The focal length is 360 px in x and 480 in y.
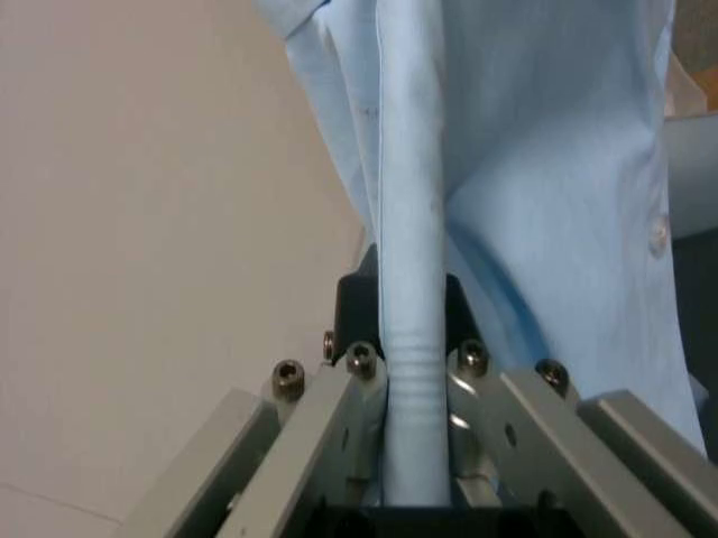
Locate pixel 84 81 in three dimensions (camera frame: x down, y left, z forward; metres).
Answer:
(-0.185, 0.353, 0.469)

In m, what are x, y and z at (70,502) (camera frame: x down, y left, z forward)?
(0.191, 0.314, 0.397)

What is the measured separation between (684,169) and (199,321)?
31.03 inches

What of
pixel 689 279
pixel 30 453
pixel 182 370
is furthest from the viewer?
pixel 689 279

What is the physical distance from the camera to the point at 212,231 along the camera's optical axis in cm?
56.4

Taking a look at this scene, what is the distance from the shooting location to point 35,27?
0.44 meters

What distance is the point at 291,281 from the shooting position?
0.56 m

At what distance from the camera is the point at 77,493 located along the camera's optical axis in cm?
40.2

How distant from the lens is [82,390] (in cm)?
41.9

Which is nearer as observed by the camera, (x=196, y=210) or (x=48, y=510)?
(x=48, y=510)

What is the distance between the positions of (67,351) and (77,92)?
9.69 inches

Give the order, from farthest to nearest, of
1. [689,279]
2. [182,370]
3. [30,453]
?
[689,279] > [182,370] > [30,453]

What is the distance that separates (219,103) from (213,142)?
0.06 meters

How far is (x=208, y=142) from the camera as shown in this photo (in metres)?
0.58

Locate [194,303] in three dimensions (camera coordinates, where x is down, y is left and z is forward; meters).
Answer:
(0.035, 0.235, 0.527)

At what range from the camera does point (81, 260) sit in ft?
1.44

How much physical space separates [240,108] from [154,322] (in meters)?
0.31

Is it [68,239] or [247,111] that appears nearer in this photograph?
[68,239]

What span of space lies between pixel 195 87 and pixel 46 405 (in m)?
0.39

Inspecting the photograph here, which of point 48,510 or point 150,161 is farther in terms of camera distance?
point 150,161

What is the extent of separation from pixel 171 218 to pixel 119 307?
0.384 feet

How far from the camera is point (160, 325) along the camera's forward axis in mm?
491

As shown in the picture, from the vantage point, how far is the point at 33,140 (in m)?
0.42
